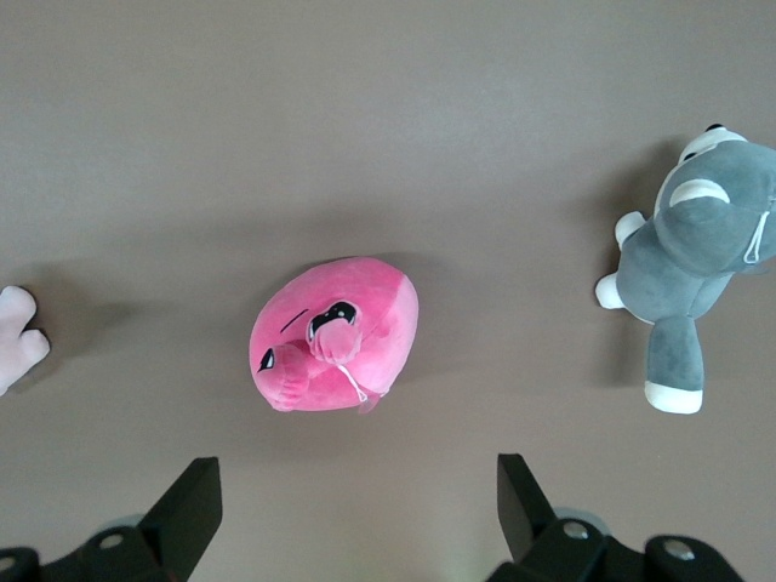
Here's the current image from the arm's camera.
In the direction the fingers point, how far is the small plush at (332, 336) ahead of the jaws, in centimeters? About 20.7 cm
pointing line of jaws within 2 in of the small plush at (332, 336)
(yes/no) Yes
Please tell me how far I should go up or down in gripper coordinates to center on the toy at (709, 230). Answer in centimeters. Up: 8.5 cm
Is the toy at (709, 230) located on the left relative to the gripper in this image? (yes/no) No
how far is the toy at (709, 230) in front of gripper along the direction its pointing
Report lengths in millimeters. About 232 mm
